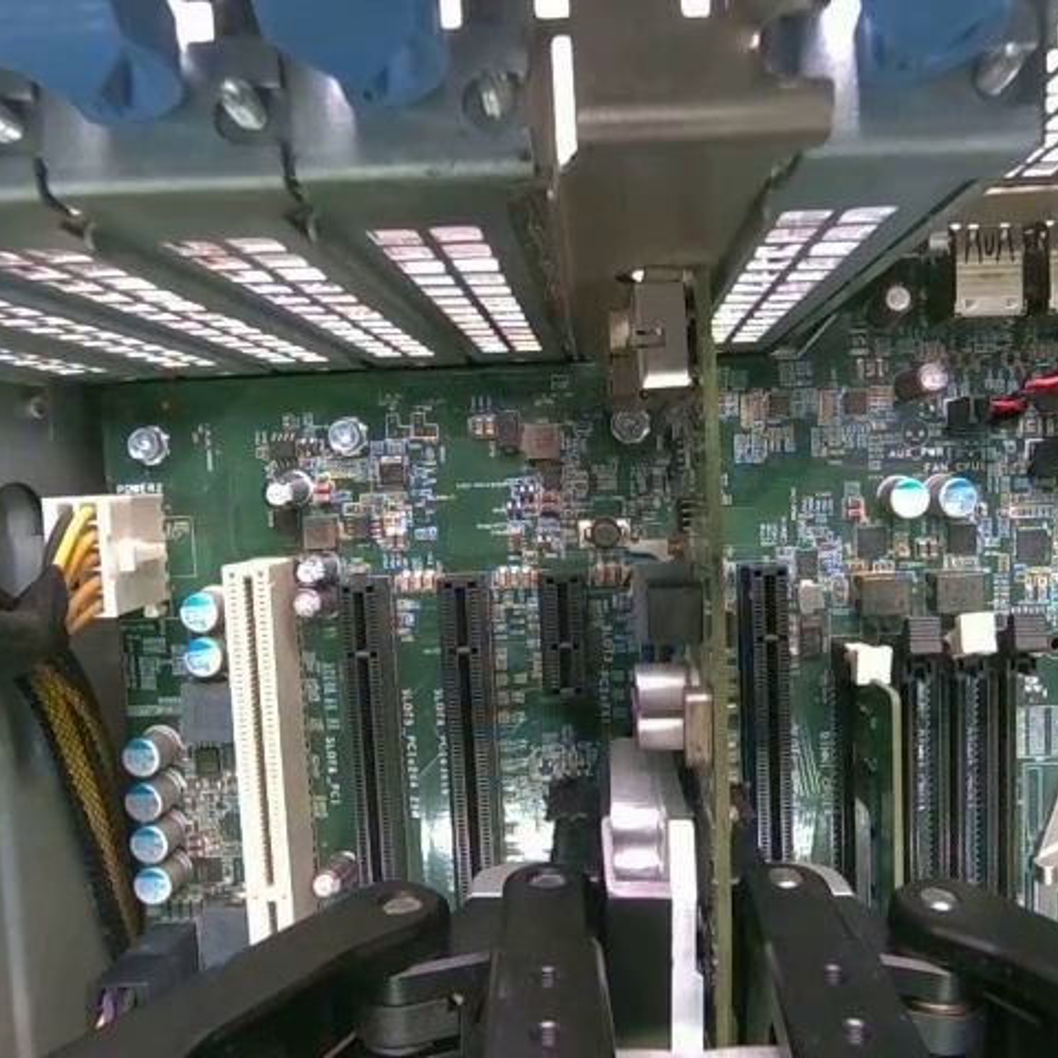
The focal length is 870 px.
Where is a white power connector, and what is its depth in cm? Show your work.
Pixel: (131, 519)
Opposite edges: (101, 497), (112, 616)
Size in pixels = sqrt((112 - 101)^2 + (616 - 497)^2) = 120 px
Real size: about 2.2 cm
Distance from the camera = focal length * real size / size in pixels = 870 * 2.2 / 120 = 16.0 cm
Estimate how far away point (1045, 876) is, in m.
0.183
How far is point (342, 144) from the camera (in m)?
0.070
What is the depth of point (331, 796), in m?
0.185
